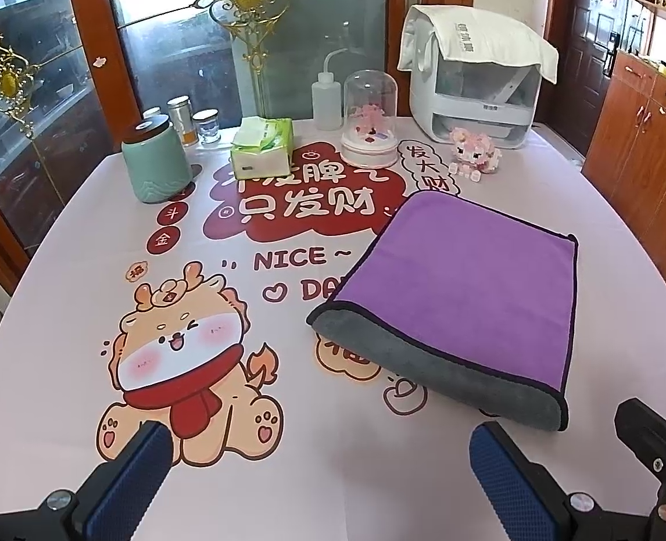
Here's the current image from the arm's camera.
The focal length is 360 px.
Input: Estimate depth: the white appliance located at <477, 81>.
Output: The white appliance located at <477, 81> is at a depth of 60.7 cm.
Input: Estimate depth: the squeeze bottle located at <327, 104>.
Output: The squeeze bottle located at <327, 104> is at a depth of 70.7 cm.
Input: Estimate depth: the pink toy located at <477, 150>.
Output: The pink toy located at <477, 150> is at a depth of 57.2 cm.
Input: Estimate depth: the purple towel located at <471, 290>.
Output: The purple towel located at <471, 290> is at a depth of 41.8 cm.
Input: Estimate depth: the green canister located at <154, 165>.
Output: The green canister located at <154, 165> is at a depth of 52.8 cm.
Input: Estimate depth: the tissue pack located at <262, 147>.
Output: The tissue pack located at <262, 147> is at a depth of 56.9 cm.
